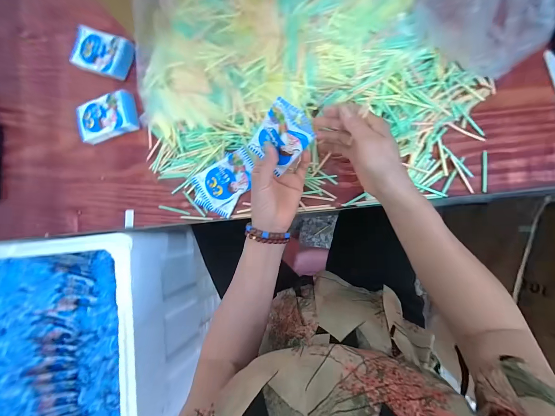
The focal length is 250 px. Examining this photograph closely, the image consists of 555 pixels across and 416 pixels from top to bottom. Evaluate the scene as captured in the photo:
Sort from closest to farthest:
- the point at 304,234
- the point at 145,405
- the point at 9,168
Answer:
the point at 145,405, the point at 9,168, the point at 304,234

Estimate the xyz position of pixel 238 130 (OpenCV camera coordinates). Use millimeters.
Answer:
(-68, -134, 430)

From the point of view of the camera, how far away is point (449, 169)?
0.376m

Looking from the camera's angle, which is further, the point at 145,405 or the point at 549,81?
the point at 145,405

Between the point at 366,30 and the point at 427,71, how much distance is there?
115 mm

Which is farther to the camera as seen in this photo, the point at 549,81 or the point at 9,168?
the point at 9,168

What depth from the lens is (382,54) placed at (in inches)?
14.83

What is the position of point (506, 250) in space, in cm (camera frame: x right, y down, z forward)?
(50.7, 9.3, 55.2)

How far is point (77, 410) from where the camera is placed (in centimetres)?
57.2

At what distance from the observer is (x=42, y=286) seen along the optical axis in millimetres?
519

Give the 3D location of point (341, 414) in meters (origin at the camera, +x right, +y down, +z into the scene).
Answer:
(0.054, 0.173, 0.210)

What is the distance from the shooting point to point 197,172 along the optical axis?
0.438 metres

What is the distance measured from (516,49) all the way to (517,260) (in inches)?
16.16

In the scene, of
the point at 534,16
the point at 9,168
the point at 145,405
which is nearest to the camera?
the point at 534,16

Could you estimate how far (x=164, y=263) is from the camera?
1.745 ft

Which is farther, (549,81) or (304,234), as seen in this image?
(304,234)

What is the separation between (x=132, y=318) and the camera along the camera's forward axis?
44.1cm

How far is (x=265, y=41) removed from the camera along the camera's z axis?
374 mm

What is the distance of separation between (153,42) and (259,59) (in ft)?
0.621

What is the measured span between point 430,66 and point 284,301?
0.460 m

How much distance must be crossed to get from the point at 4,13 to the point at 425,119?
0.905 meters

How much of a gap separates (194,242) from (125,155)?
274 mm

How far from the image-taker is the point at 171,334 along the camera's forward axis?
0.531 m
